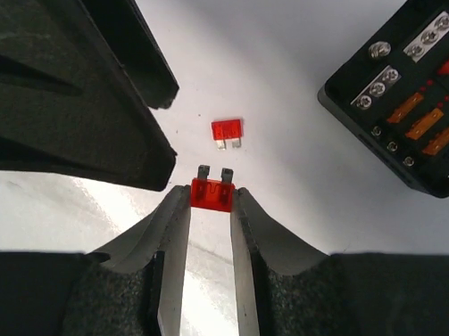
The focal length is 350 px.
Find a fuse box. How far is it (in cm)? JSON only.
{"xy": [415, 94], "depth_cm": 18.4}
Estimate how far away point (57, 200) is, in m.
0.25
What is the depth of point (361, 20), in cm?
21.8
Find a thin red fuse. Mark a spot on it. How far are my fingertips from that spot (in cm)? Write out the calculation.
Where the fingertips would meet: pixel (203, 194), depth ≈ 14.9 cm
Thin red fuse: pixel (225, 129), depth ≈ 22.9 cm
Forward = object depth - fingertip depth = 22.9 - 14.9 = 8.0 cm
Right of the fingertips ≈ 1.1 cm
Down from the fingertips ≈ -3.3 cm
Straight-line distance = √(forward² + right² + down²) = √(8.0² + 1.1² + (-3.3)²) = 8.7 cm
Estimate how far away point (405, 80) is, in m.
0.19
